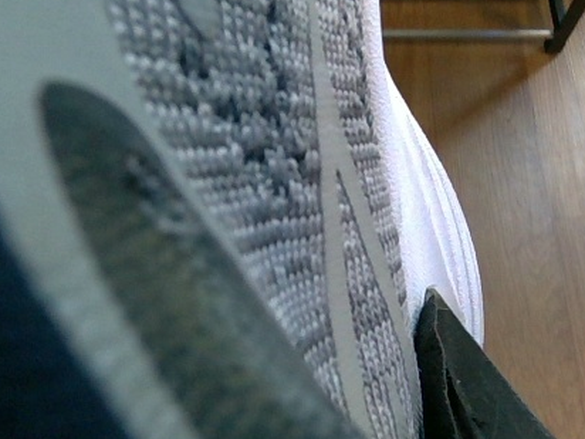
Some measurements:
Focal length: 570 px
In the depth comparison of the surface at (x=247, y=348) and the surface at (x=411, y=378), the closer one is the surface at (x=247, y=348).
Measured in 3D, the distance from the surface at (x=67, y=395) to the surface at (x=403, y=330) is 5 cm.
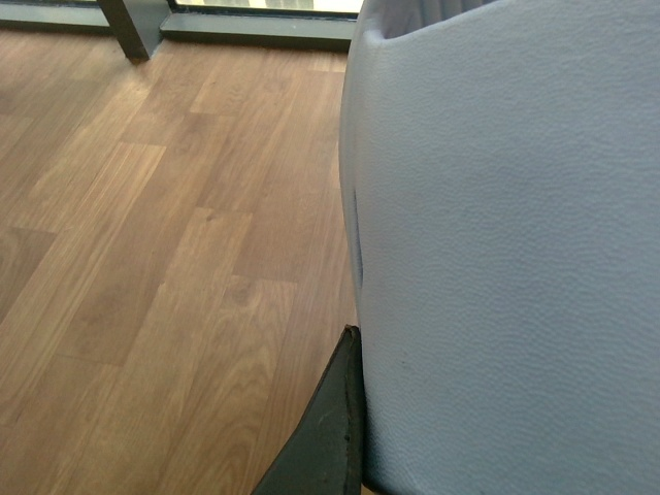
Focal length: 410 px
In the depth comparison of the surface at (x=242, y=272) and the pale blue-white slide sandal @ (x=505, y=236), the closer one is the pale blue-white slide sandal @ (x=505, y=236).
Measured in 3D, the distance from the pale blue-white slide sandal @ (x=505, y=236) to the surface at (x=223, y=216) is 66 cm.
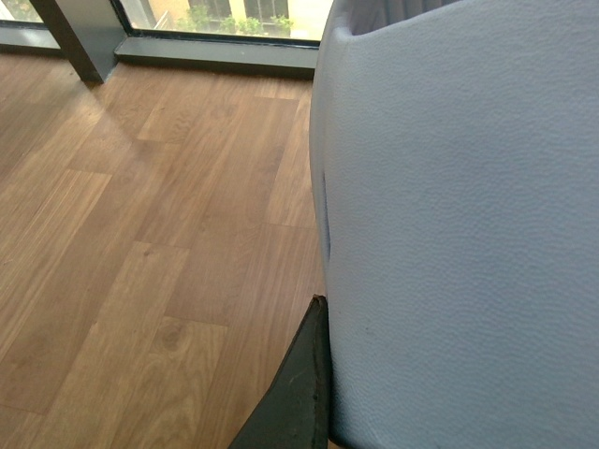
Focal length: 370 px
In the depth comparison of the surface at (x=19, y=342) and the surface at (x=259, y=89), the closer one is the surface at (x=19, y=342).
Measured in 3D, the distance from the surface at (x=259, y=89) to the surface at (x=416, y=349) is 91 cm.
